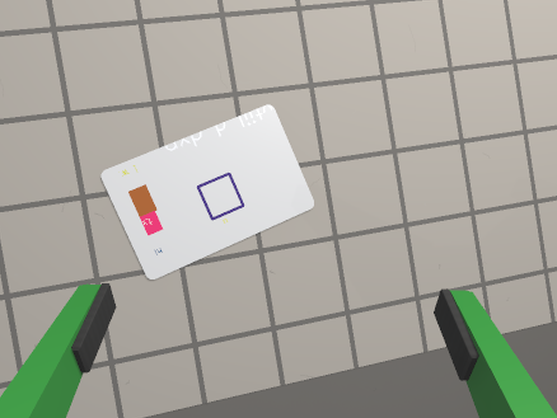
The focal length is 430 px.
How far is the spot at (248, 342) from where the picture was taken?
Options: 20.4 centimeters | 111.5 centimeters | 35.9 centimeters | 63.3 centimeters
20.4 centimeters
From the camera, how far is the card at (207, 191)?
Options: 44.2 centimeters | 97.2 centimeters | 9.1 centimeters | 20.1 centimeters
20.1 centimeters
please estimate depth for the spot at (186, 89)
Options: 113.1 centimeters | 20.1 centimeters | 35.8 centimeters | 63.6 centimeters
20.1 centimeters
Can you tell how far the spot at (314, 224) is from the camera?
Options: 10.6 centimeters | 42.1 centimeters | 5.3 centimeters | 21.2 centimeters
21.2 centimeters
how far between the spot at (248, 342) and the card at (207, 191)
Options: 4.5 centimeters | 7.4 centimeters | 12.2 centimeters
7.4 centimeters
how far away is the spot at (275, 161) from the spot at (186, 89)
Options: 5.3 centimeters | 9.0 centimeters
5.3 centimeters
